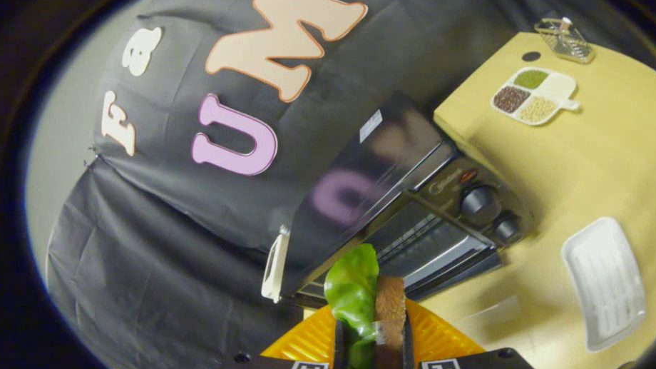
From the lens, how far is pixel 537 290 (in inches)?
6.43

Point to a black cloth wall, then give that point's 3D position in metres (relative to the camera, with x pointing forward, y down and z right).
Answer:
(197, 248), at (0.808, 0.270, -0.540)

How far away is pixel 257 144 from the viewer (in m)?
0.688

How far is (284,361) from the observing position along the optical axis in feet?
0.197

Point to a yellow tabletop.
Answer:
[632, 170]

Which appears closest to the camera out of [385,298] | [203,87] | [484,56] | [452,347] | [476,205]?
[452,347]

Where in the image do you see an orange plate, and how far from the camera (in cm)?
(440, 337), 7.0 cm

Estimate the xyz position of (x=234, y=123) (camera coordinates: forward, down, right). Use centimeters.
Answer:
(64.1, -20.9, -28.3)

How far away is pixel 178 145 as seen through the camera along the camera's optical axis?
69.8 cm

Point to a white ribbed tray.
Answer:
(604, 282)

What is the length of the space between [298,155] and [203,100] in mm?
368

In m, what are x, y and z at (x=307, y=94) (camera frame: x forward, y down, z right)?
(0.579, -0.272, -0.063)

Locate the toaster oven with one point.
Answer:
[404,205]

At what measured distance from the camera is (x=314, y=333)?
0.288ft

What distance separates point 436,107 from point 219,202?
82.9cm

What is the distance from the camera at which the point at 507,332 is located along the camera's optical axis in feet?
0.549

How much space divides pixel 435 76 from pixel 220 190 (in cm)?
81.0

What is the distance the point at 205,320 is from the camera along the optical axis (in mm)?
636

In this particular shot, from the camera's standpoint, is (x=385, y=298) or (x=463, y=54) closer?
(x=385, y=298)

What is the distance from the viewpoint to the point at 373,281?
0.112 m

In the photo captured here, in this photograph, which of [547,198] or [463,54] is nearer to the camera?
[547,198]

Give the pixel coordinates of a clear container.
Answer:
(565, 38)

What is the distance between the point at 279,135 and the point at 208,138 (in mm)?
246
